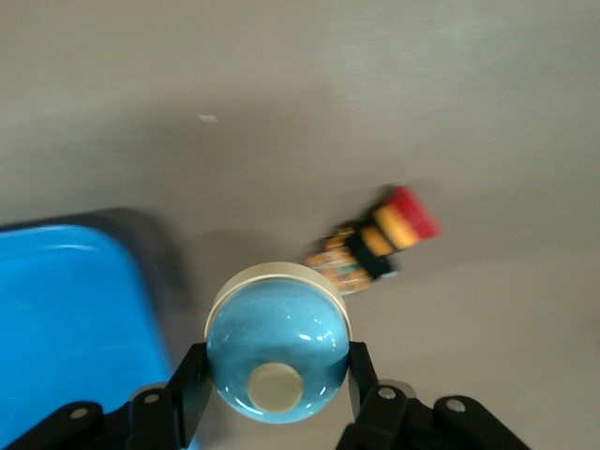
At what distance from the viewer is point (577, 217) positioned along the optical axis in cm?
24.6

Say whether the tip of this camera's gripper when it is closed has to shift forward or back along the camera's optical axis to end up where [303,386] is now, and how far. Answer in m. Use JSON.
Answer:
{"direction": "back", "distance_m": 0.035}

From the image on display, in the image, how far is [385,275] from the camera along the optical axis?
228 millimetres

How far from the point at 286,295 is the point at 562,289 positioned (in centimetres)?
23.7

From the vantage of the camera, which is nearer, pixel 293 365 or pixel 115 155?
pixel 293 365

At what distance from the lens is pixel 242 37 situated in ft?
0.68

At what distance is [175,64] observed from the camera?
0.690 ft

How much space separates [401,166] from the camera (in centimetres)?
23.2

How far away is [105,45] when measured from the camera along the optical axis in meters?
0.21

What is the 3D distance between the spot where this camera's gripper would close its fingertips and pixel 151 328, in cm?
10.9

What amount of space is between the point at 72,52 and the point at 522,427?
43.5 cm

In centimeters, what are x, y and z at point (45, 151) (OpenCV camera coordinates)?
(-16.1, -4.7, 22.5)

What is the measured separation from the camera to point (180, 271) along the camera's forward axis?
25.4 cm

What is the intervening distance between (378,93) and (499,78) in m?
0.07

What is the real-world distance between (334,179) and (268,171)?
4.2 centimetres

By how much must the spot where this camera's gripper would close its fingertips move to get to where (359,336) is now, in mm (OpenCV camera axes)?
(54, 24, 112)

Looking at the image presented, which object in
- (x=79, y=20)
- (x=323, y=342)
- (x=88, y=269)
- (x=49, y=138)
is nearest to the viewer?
(x=323, y=342)

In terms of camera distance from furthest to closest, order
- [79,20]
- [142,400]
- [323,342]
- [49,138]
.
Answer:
1. [49,138]
2. [79,20]
3. [323,342]
4. [142,400]

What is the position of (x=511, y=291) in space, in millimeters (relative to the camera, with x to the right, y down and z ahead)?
(154, 48, 265)

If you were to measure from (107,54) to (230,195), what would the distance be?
4.21 inches

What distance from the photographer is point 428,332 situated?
0.28m

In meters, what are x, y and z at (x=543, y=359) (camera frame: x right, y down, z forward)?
(0.192, 0.106, 0.286)

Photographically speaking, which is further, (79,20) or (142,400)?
(79,20)

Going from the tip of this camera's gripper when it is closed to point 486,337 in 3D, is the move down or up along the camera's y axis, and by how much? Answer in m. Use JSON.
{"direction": "down", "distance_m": 0.026}

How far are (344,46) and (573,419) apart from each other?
13.91 inches

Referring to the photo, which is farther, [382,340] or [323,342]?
[382,340]

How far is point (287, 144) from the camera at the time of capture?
0.23 meters
